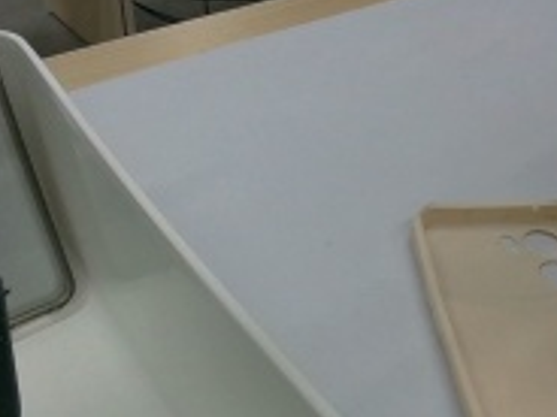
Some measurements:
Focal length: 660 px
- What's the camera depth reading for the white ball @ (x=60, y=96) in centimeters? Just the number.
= Not in this picture.
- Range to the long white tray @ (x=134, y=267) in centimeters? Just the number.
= 19.7
